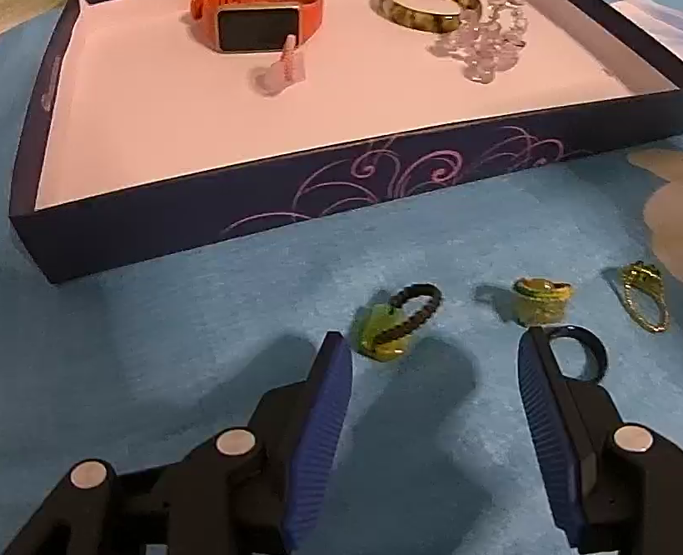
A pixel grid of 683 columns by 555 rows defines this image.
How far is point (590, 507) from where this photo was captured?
0.218 ft

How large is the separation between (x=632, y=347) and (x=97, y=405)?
0.536ft

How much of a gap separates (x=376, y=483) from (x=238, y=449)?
0.177 feet

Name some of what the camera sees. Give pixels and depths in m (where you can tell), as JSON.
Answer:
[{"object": "blue flowered cloth", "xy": [13, 425]}, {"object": "pink ring", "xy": [281, 77]}, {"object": "orange watch", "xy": [252, 12], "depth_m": 0.217}, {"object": "green-brown bangle", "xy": [431, 5]}, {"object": "dark blue tray", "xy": [346, 195], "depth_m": 0.169}, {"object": "clear bead bracelet", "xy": [484, 46]}]

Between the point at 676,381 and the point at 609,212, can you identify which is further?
the point at 609,212

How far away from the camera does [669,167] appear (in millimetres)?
197

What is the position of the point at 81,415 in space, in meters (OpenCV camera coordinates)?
(-0.075, 0.041, 0.130)

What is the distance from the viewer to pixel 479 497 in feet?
0.396

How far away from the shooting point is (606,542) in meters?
0.065

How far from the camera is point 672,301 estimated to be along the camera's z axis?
0.155 meters

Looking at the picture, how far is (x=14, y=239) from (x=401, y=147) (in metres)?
0.145

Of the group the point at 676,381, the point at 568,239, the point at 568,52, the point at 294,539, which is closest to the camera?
the point at 294,539

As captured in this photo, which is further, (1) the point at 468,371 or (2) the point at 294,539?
(1) the point at 468,371

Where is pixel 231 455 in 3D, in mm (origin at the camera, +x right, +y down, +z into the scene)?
(-19, 30, 81)

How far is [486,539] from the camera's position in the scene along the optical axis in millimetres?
114

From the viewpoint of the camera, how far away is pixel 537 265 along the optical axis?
0.164 metres

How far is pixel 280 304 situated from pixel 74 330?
6.7 centimetres

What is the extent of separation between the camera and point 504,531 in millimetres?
115
